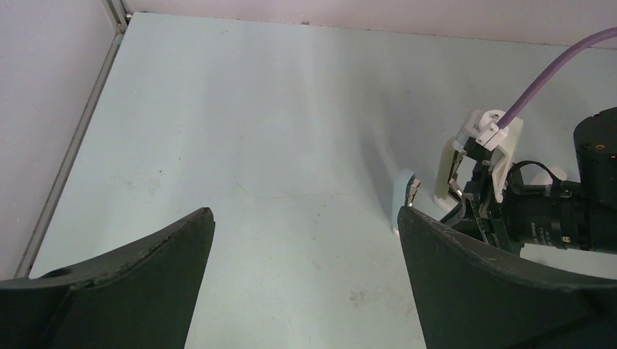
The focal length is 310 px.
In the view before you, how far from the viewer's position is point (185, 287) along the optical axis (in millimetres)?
114

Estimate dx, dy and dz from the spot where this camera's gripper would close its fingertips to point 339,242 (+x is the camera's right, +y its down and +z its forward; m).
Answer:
(0.041, 0.073, 0.274)

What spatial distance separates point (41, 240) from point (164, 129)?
0.21 m

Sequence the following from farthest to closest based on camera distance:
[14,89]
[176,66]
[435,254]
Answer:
[176,66]
[14,89]
[435,254]

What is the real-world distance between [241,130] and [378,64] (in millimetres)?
306

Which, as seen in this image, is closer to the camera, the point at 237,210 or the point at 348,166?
the point at 237,210

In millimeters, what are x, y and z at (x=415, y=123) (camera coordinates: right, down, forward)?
(183, -91, 544)

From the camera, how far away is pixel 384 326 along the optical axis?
0.38 metres

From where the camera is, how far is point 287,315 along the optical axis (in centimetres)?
37.2

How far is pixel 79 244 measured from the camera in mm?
386

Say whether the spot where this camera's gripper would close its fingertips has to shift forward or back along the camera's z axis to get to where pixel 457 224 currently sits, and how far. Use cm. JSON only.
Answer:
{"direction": "forward", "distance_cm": 17.4}

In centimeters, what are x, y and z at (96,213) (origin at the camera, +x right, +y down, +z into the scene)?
(-28.1, 5.0, 40.7)

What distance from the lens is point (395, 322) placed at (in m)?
0.38

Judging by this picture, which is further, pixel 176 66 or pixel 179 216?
pixel 176 66

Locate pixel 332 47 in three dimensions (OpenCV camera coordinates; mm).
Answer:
(44, -254, 620)

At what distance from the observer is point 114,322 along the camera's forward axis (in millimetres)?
73

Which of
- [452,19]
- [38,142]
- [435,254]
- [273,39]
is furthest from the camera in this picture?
[452,19]

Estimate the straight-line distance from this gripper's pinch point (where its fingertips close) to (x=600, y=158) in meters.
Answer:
0.22

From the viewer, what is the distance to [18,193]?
0.40 m

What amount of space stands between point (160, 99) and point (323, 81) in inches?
11.02

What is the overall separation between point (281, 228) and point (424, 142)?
28.3cm

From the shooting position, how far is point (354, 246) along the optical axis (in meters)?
0.42

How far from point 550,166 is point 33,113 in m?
0.80

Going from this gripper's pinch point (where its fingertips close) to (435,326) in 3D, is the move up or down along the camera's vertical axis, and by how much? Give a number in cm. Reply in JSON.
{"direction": "down", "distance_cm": 3.4}

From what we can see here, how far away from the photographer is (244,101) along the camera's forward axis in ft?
1.73

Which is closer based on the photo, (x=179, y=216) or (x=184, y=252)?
(x=184, y=252)

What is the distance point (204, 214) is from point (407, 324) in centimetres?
34.0
